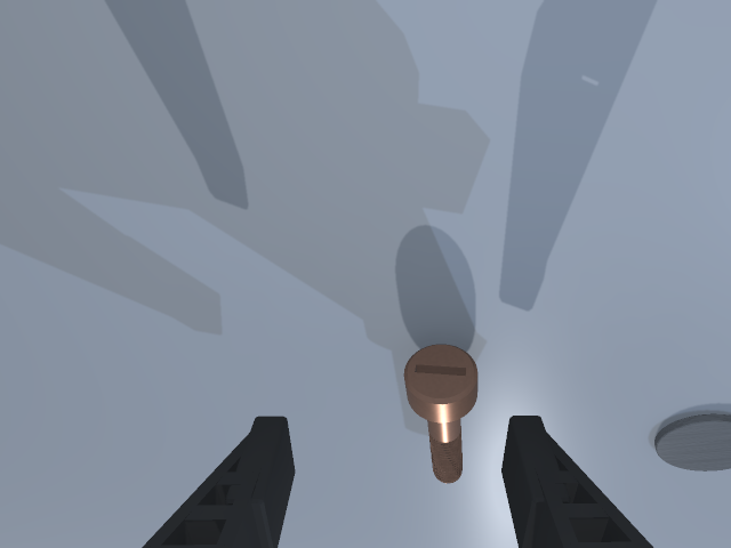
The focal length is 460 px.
From this vantage point, how far off is the bolt located at (442,400)?
0.089 m
Let me check the distance from the coin located at (709,442) to the bolt located at (442,400).
0.066 m
Estimate the camera's range to the coin located at (709,442).
0.100 m
How far are the surface at (500,331) and the surface at (163,126) from each other?
0.072 m
How far from the surface at (131,540) is the surface at (198,61)?
0.273 m
How much further from the lens than the surface at (163,126) is the surface at (131,540)?
0.179 m
distance from the surface at (40,231) to the surface at (242,155)?
0.055 m
